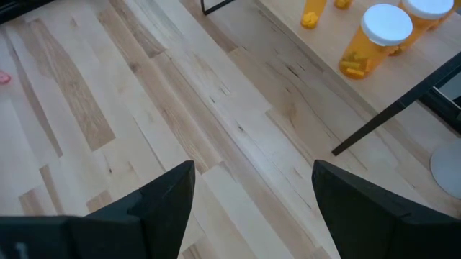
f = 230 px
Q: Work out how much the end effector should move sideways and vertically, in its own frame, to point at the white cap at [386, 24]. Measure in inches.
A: right 5.2 inches / up 2.9 inches
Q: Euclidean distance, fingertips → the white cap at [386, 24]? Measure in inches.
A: 8.2 inches
